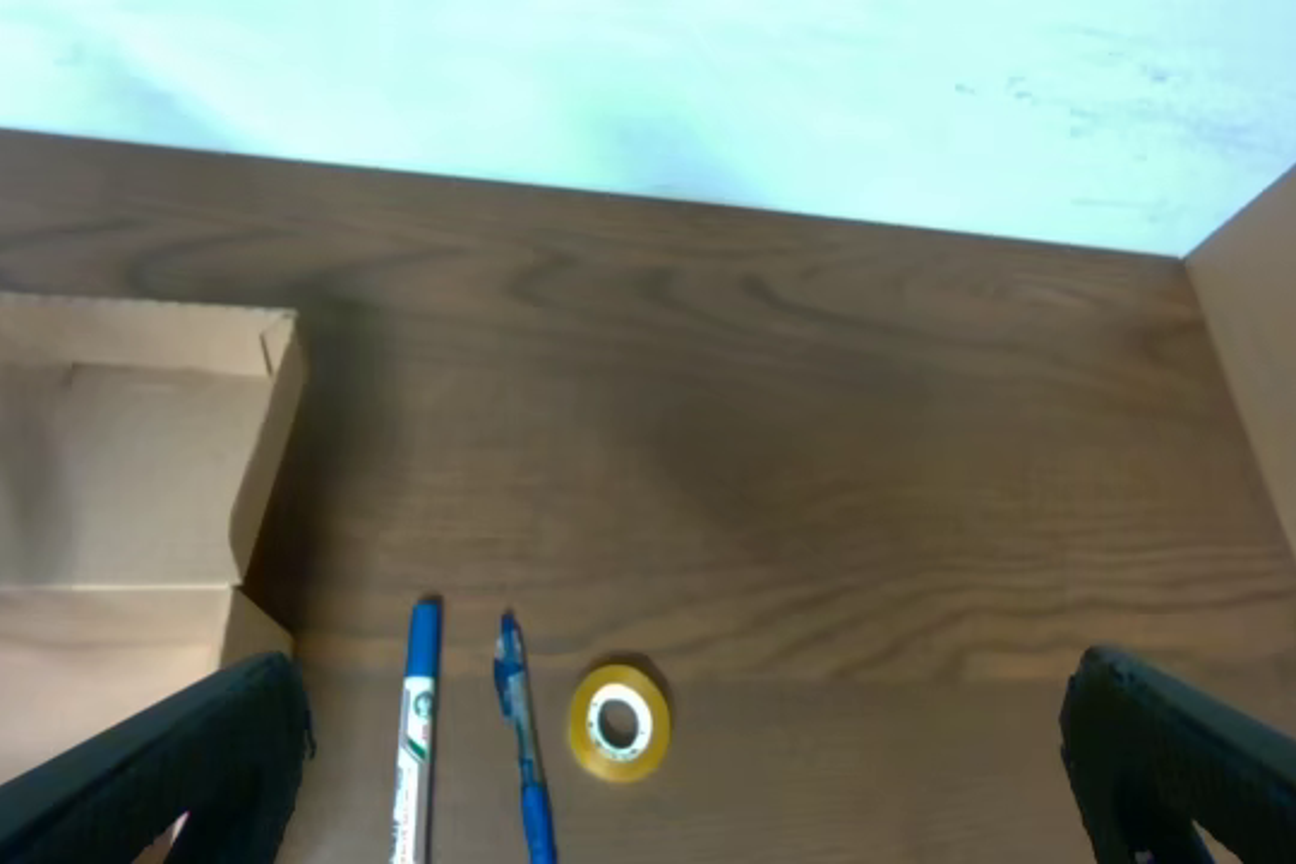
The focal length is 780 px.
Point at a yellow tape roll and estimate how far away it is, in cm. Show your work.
Pixel: (625, 764)
Endpoints: (620, 666), (620, 781)
Size in the image = 781 - 666 = 115 px
Actual size ~ 5.7 cm
Depth = focal length * actual size / size in the image = 780 * 5.7 / 115 = 38.7 cm
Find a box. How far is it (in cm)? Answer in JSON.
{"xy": [106, 406], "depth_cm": 37.8}
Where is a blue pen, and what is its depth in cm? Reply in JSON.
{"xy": [512, 687], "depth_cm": 41.6}
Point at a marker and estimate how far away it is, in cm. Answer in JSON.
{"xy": [416, 711], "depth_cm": 39.3}
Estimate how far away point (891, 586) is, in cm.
48.4
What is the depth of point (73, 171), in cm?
51.2
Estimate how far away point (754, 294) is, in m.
0.567
